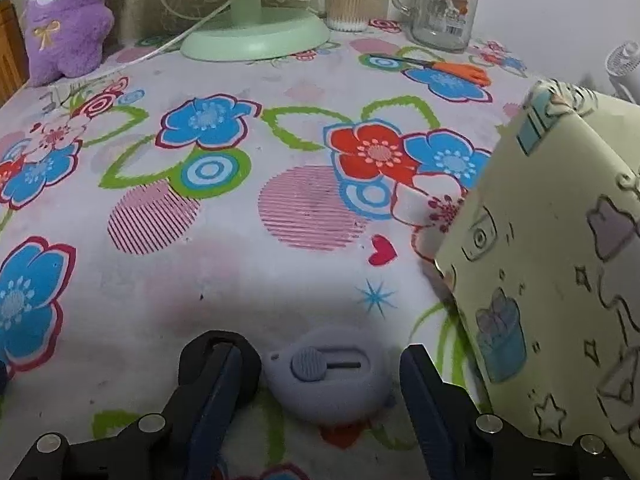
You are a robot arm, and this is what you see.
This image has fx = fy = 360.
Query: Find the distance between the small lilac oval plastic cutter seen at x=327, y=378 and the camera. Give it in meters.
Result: Depth: 0.119 m.
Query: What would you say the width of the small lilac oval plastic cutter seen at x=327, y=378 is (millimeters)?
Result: roughly 43 mm
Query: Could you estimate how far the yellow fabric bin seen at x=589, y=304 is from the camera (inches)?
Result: Roughly 2.6 in.
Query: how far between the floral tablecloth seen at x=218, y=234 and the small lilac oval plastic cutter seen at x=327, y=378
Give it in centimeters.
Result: I get 9.0 cm.
